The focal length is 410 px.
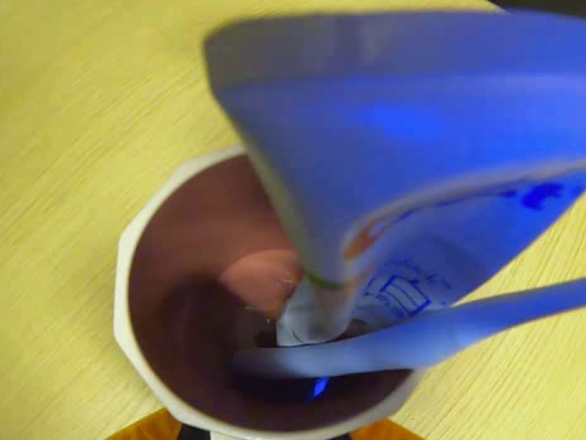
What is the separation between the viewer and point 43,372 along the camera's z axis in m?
0.167

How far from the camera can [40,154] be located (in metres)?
0.221

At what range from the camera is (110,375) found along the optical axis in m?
0.169

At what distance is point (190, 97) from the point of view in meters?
0.235

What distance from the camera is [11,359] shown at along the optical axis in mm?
169

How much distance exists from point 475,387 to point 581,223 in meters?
0.127

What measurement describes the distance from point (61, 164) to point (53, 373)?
13.9cm

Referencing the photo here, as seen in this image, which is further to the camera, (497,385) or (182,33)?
(182,33)

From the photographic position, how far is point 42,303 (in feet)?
0.600

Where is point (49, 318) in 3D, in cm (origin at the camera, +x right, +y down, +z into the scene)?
(-12.7, 5.8, 18.0)

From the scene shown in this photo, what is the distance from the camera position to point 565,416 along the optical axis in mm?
156

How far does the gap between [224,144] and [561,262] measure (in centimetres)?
20.5

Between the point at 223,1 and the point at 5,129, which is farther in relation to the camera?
the point at 223,1

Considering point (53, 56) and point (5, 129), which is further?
point (53, 56)

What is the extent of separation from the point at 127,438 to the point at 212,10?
0.311 metres

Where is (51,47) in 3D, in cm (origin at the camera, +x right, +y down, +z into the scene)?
(-19.7, -16.5, 26.4)

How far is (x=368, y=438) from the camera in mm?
105
